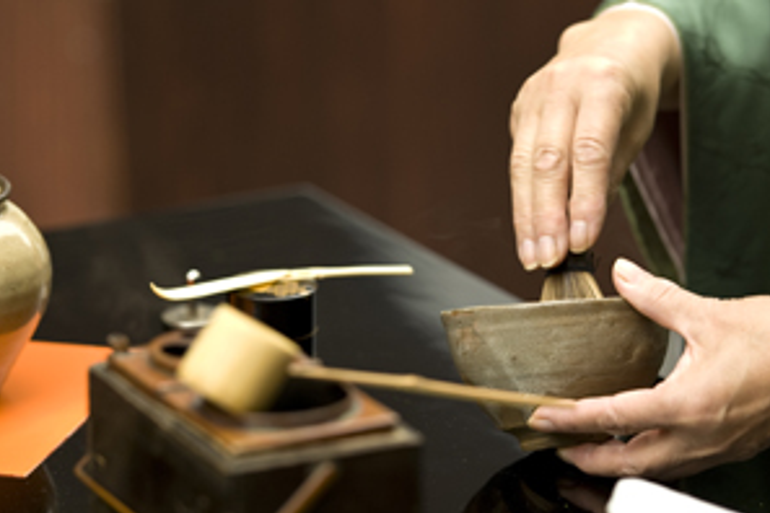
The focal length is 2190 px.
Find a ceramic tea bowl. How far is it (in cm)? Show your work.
Pixel: (553, 356)
Endpoints: (452, 358), (665, 351)
Size in pixels = √((665 − 452)² + (358 − 351)²) = 213 px
True size ≈ 11.7 cm
Distance from the camera = focal length × true size / size in pixels = 2190 × 11.7 / 213 = 120.3 cm
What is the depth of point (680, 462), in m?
1.250
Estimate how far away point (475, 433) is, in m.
1.324
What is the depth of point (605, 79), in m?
1.452
